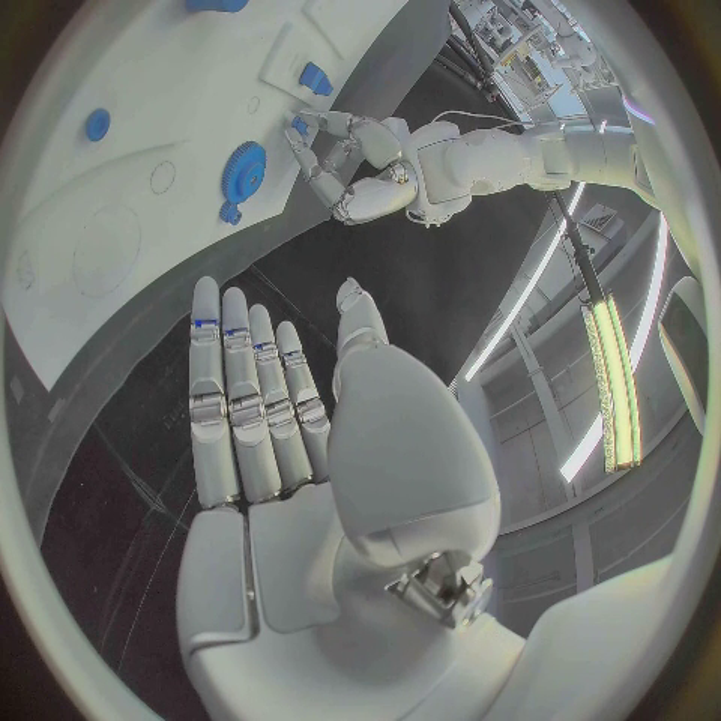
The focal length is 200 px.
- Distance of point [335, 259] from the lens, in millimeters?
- 875 mm
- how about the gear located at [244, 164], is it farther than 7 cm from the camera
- yes
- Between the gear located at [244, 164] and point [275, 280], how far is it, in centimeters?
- 80.7 cm
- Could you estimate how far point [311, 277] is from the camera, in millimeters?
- 904 mm
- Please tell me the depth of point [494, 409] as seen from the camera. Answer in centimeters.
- 231.3 cm
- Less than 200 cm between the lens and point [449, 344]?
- yes
